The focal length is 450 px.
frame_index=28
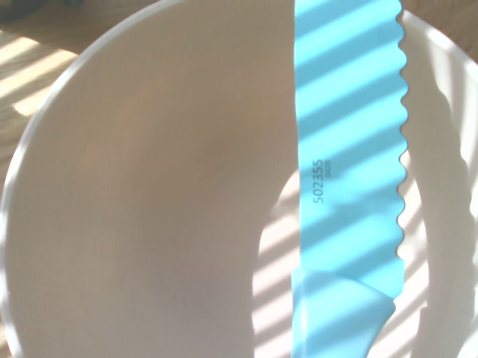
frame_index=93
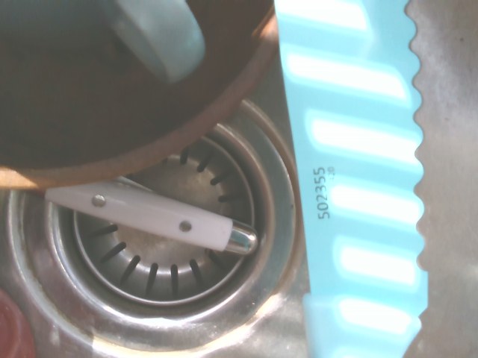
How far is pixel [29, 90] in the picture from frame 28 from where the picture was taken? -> About 289 millimetres
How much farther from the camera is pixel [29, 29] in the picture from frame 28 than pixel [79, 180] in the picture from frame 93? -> 163 millimetres
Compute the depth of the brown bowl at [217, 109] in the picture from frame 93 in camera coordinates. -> About 135 millimetres
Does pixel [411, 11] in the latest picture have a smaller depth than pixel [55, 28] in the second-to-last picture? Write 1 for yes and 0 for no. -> 1
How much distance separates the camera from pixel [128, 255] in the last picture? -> About 207 millimetres
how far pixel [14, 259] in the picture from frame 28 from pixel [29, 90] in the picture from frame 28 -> About 153 millimetres
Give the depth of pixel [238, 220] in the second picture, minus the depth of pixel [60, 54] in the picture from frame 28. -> -96 millimetres
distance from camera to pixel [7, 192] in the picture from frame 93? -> About 181 millimetres
